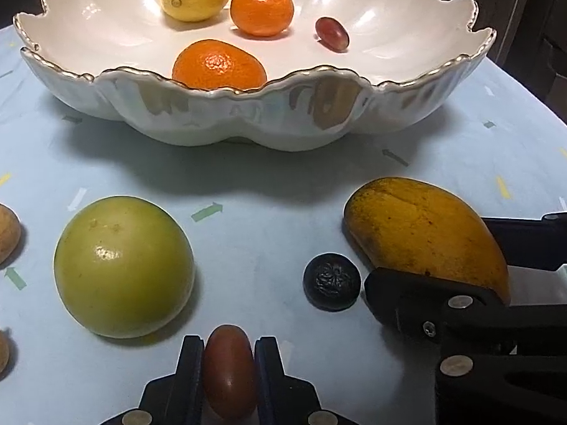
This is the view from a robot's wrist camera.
If the robot was trying to centre the large green fruit @ x=124, y=267, did its aim overshoot to the left?
(1) no (2) yes
1
In the horizontal range covered by the small red tomato @ x=228, y=360 and the large green fruit @ x=124, y=267, is the small red tomato @ x=228, y=360 at the right or left end?
(1) right (2) left
1
Treating the picture as a map oriented with south at the top, which is further south: the large green fruit @ x=124, y=267 or the small red tomato @ x=228, y=360?
(1) the small red tomato (2) the large green fruit
2
Is the scalloped white bowl @ x=103, y=45 closer to the image's left edge than to its right edge?
(1) yes (2) no
1
